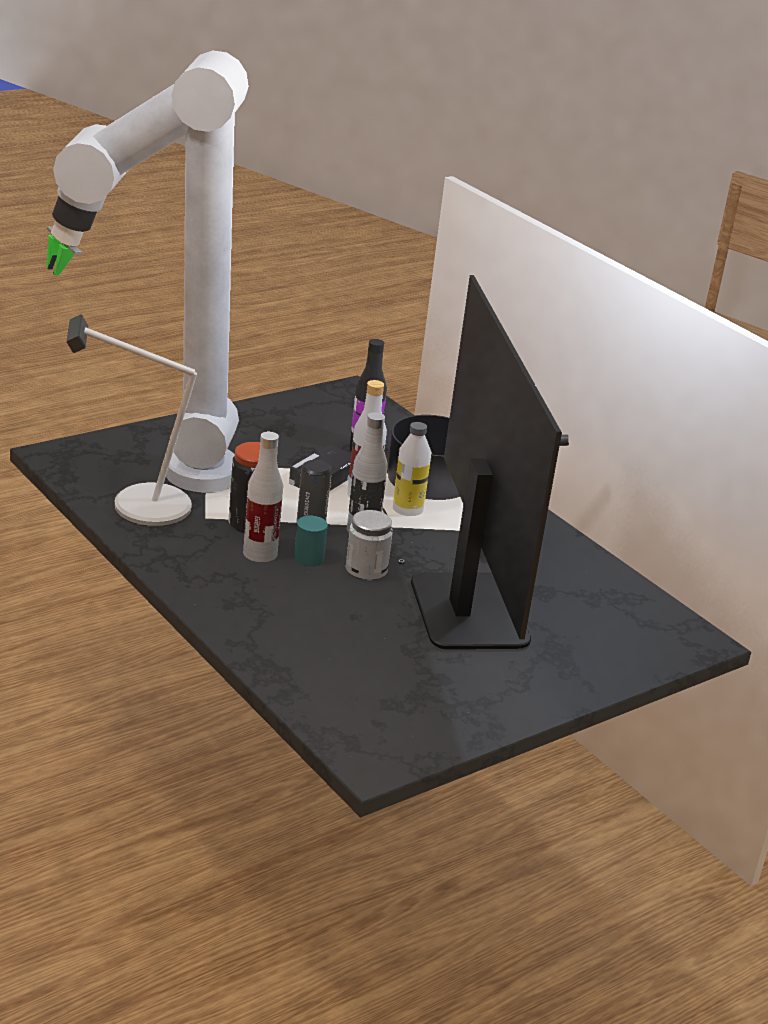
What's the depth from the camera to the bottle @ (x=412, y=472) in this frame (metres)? 2.97
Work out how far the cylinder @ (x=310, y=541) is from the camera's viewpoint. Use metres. 2.80
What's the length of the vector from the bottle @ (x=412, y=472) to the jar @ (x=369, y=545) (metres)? 0.25
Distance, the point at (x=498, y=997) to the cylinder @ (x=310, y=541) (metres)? 0.85
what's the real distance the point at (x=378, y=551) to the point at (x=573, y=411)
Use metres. 0.67
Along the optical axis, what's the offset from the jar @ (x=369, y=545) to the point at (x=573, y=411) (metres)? 0.49
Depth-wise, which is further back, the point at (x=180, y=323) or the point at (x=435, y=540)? point at (x=180, y=323)
